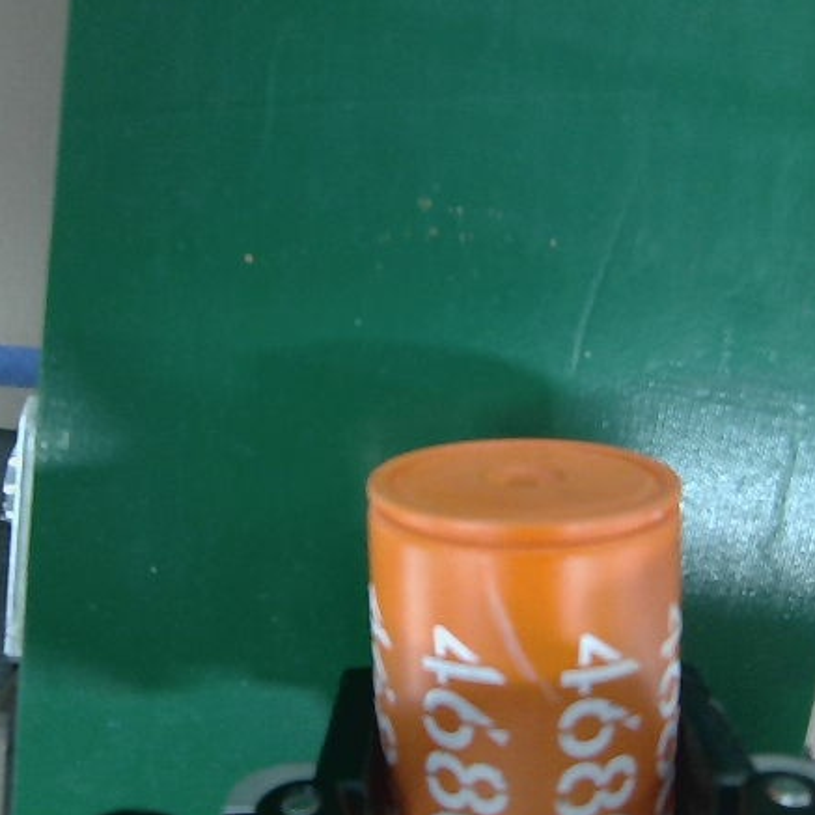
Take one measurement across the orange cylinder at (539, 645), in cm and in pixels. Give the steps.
Actual size ≈ 4.4 cm
Edges: (373, 645), (677, 645)
Size in pixels = 677 - 373 = 304 px
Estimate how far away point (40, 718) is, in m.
0.155
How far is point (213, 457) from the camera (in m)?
0.151
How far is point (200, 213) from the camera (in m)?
0.144
